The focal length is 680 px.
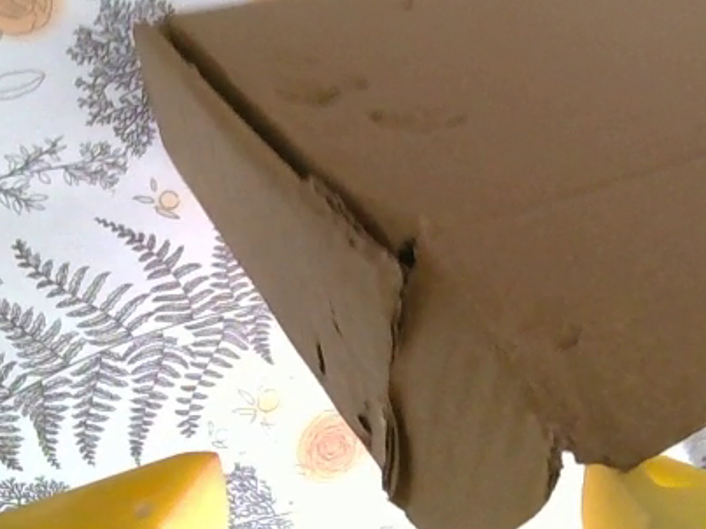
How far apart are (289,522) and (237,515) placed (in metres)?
0.027

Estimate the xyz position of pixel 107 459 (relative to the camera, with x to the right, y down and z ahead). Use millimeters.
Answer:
(-98, 78, 283)

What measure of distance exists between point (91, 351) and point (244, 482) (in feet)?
0.302

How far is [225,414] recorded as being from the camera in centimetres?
30.3

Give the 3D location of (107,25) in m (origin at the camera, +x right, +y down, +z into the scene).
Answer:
(-0.091, -0.089, 0.255)

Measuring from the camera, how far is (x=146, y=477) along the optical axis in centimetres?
8.7

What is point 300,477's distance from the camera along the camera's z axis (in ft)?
1.070

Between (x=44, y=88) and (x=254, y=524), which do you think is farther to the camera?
(x=254, y=524)

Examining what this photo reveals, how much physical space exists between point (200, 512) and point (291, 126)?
0.269ft

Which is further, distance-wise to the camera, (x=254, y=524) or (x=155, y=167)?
(x=254, y=524)

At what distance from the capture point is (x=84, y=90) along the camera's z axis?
0.839 feet

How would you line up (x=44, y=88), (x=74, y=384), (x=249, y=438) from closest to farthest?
(x=44, y=88), (x=74, y=384), (x=249, y=438)

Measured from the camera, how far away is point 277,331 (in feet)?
1.013

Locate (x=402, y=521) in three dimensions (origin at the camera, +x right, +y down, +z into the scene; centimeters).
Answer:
(2.6, 13.3, 35.9)

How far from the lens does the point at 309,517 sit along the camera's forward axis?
0.332 m

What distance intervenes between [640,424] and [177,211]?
22.7 centimetres

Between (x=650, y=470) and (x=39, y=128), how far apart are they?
0.238m

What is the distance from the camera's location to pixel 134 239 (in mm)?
273

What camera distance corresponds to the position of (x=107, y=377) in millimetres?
277

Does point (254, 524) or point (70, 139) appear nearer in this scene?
point (70, 139)

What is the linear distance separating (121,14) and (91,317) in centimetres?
11.6

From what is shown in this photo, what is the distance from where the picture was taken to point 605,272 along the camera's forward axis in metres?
0.103

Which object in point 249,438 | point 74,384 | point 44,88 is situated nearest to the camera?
point 44,88
